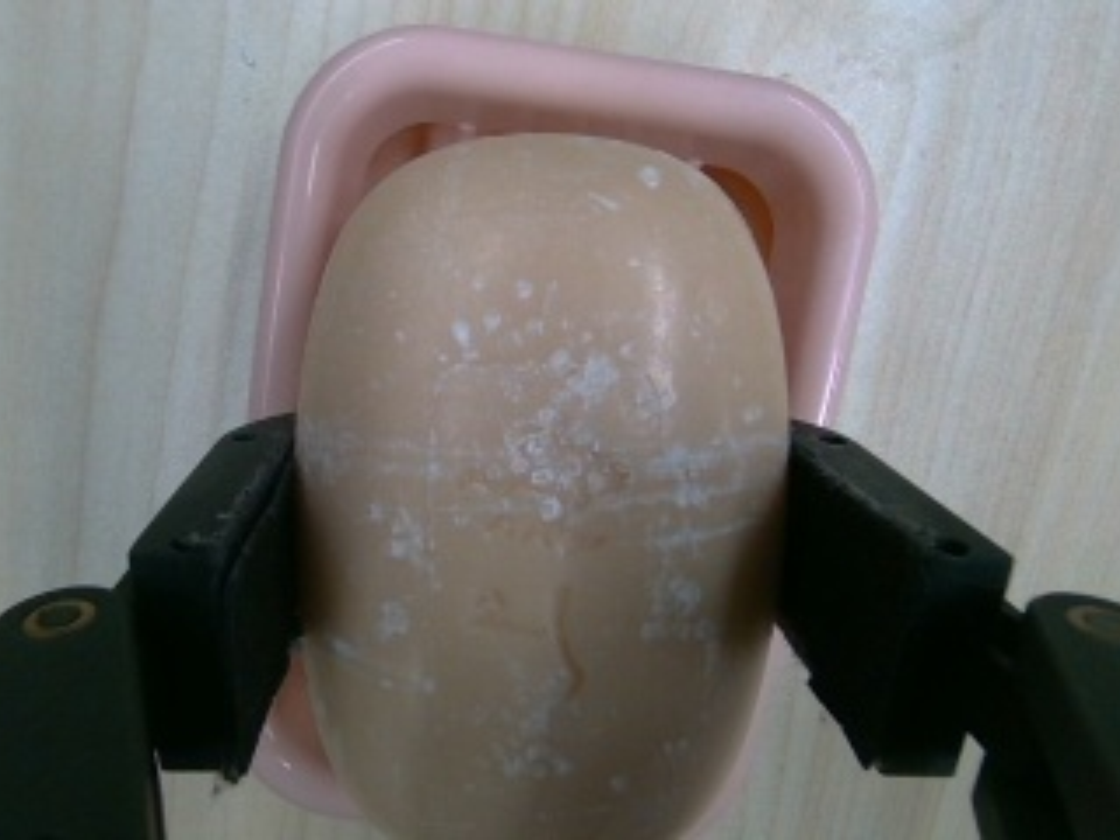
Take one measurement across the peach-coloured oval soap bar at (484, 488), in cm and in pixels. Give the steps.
Actual size ≈ 5.1 cm
Endpoints: (302, 488), (782, 488)
Apparent size = 782 - 302 = 480 px
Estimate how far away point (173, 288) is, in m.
0.138
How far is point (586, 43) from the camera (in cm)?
13.0
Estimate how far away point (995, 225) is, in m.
0.135
